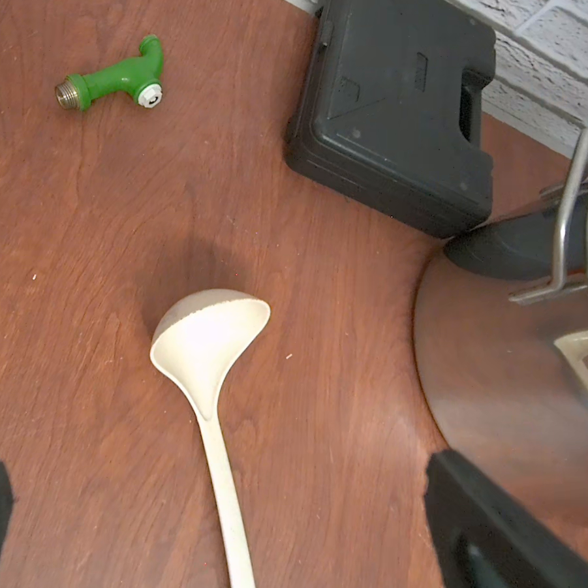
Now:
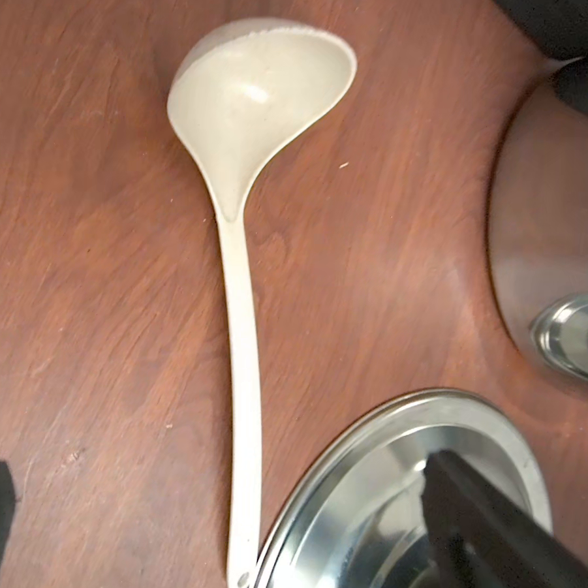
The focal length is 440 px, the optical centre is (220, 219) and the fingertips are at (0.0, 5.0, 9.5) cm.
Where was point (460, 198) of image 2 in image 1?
[390, 359]
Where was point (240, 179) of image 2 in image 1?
[211, 387]
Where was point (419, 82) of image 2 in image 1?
[335, 281]
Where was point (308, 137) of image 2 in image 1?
[257, 343]
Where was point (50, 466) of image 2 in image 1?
out of view
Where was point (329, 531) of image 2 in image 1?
out of view
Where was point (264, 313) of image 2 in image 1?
[246, 487]
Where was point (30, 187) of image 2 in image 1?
[68, 423]
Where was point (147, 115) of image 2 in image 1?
[141, 355]
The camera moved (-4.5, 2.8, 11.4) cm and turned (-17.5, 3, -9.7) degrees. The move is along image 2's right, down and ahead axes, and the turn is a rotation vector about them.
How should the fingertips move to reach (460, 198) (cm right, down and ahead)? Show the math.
Match in image 1: (390, 359)
Lens distortion: small
With the camera's turn undone = (390, 359) rotated by (17.5, -3, 9.7) degrees = (342, 242)
Shift in x = 342 − 460 = -118 px
Pixels from centre = 342 − 220 = 122 px
Depth = (focal length × move right − pixels from centre × move ahead) / shift = (440 × (-4.5) − 122 × 11.4) / (-118) = (-1980 − 1390.8) / (-118) = -3370.8 / (-118) = 28.6 cm
Right of the camera = (x − centre x) × depth / focal length = (460 − 220) × 28.6 / 440 = 15.6 cm
Down from the camera = (y − centre y) × depth / focal length = (198 − 219) × 28.6 / 440 = -1.4 cm
From the fingertips = (right, down, depth) − fingertips = (15.6, -1.4, 28.6) − (0.0, 5.0, 9.5) = (15.6, -6.4, 19.1) cm
Between the fingers? no
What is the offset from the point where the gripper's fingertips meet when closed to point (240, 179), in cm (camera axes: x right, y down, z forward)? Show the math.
Match in image 1: (211, 387)
Lens distortion: small
With the camera's turn undone = (211, 387) rotated by (17.5, -3, 9.7) degrees = (174, 241)
Shift in x = 174 − 240 = -66 px
Pixels from centre = 174 − 220 = -46 px
Depth = (focal length × move right − pixels from centre × move ahead) / shift = (440 × (-4.5) − (-46) × 11.4) / (-66) = (-1980 − (-524.4)) / (-66) = -1455.6 / (-66) = 22.1 cm
Right of the camera ≈ 1.0 cm
Down from the camera ≈ -1.8 cm
From the fingertips = (right, down, depth) − fingertips = (1.0, -1.8, 22.1) − (0.0, 5.0, 9.5) = (1.0, -6.8, 12.6) cm
Between the fingers? no
